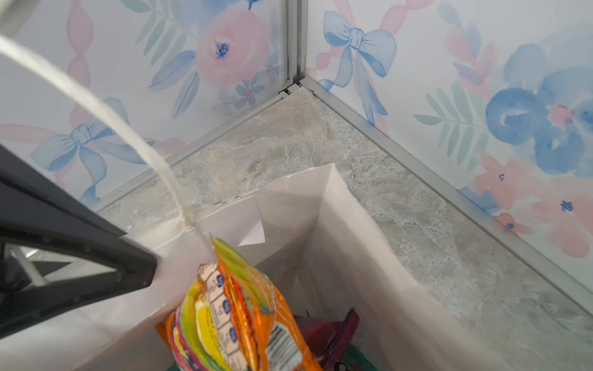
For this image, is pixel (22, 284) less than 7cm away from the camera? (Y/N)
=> N
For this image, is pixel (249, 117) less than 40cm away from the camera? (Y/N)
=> N
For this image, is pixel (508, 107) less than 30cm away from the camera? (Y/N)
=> N
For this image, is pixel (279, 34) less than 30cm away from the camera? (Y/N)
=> N
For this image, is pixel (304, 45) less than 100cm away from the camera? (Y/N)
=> Y
